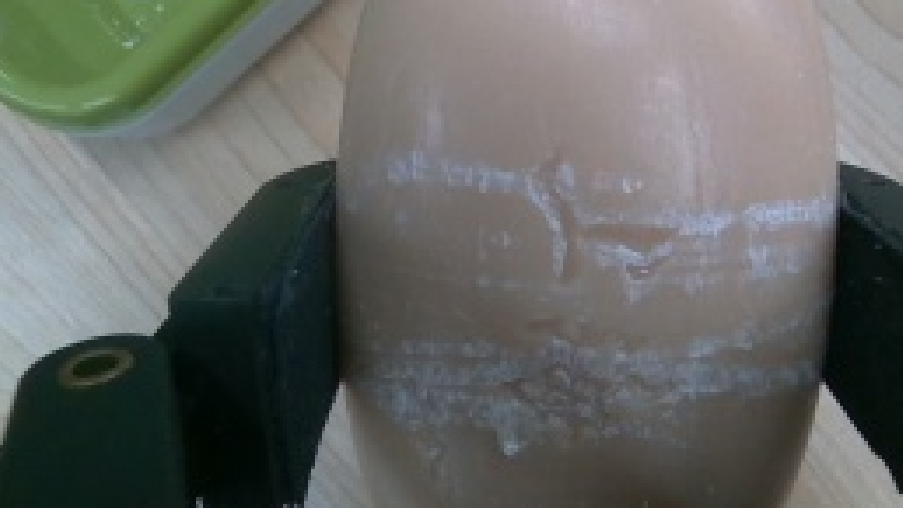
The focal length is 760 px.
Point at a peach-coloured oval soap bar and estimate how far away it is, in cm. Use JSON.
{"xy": [586, 194], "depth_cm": 7.4}
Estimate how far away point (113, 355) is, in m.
0.067
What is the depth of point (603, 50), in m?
0.074
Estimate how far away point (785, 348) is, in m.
0.081
